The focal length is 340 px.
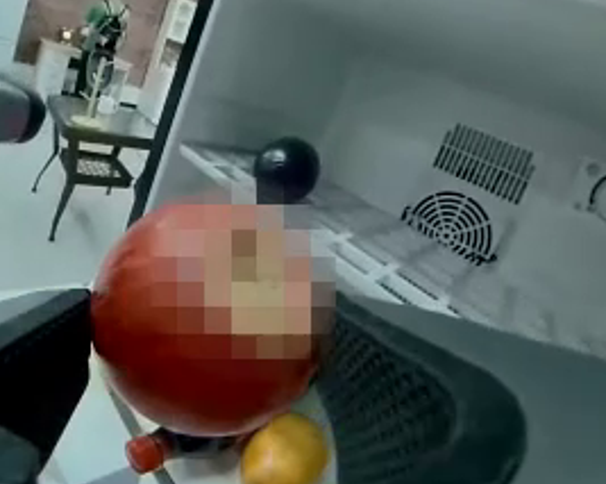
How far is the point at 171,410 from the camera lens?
0.088 meters

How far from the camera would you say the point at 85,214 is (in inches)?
84.66

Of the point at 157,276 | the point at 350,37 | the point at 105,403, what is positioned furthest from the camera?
the point at 105,403

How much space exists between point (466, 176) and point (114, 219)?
2463 mm

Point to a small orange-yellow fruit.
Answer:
(284, 460)

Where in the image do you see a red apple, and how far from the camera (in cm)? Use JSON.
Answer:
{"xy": [205, 316], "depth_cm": 8.2}

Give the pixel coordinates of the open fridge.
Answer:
(541,110)

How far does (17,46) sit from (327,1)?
4.523m

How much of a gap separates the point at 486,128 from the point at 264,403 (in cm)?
31.8

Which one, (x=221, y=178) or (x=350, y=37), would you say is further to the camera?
(x=350, y=37)

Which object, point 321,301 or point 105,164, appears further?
point 105,164

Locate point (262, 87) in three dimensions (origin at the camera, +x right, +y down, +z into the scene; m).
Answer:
(-0.032, -0.135, 0.285)

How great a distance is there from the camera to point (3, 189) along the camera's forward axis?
6.059ft

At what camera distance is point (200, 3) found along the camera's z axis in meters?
0.217

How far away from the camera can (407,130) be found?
35.3cm

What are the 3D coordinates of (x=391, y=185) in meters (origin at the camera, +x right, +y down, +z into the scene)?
(0.094, -0.056, 0.370)

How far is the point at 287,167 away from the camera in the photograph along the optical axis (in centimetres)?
21.5

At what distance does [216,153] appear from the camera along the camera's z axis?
10.90 inches

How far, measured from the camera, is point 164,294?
0.081 m

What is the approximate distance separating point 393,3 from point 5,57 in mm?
4250
